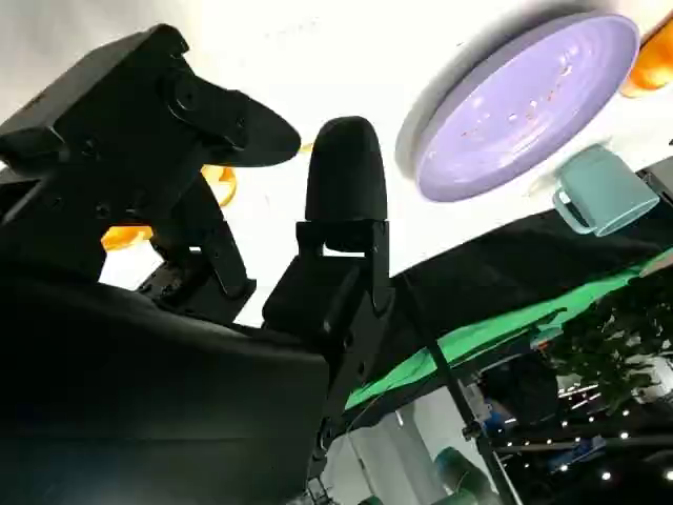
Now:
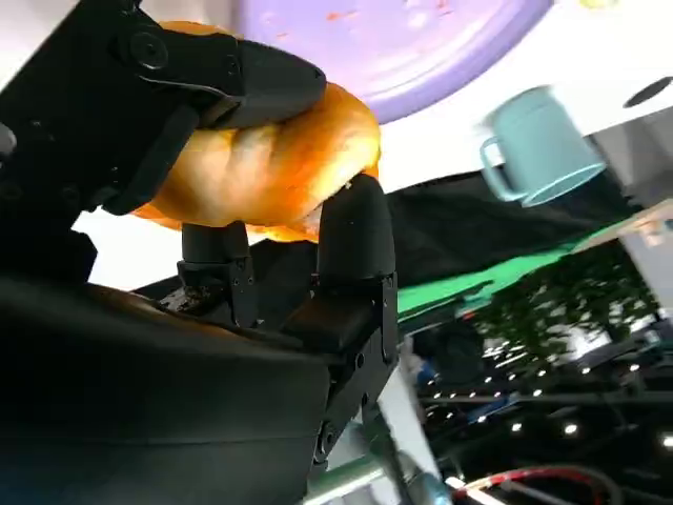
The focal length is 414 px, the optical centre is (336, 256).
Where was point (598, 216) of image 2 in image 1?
[662, 238]
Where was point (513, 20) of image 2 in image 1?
[577, 114]
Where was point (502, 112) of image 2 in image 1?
[567, 167]
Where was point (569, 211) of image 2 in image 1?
[631, 237]
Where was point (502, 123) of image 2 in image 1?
[568, 176]
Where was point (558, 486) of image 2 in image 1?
out of view
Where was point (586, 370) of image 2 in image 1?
out of view
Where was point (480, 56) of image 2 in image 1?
[554, 137]
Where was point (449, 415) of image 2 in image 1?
[526, 465]
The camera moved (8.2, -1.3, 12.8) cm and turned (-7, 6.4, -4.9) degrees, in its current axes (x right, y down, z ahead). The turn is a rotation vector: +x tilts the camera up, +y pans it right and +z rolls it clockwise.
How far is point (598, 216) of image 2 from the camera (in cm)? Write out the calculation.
In image 1: (662, 238)
Lens distortion: small
Corrected for the turn = (662, 238) rotated by (7, -6.4, 4.9) degrees = (598, 214)
Parallax in y = 214 - 216 = -2 px, too small to triangulate
Estimated depth: about 85.6 cm
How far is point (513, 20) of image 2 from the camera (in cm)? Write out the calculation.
In image 1: (577, 114)
Lens distortion: small
Corrected for the turn = (577, 114) rotated by (7, -6.4, 4.9) degrees = (541, 85)
Parallax in y = 85 - 20 = 65 px
Pixels from centre = 85 - 256 = -171 px
Depth = (focal length * move down - pixels from centre * move ahead) / parallax = (414 * (-1.3) - (-171) * 12.8) / 65 = (-538.2 - (-2188.8)) / 65 = 1650.6 / 65 = 25.4 cm
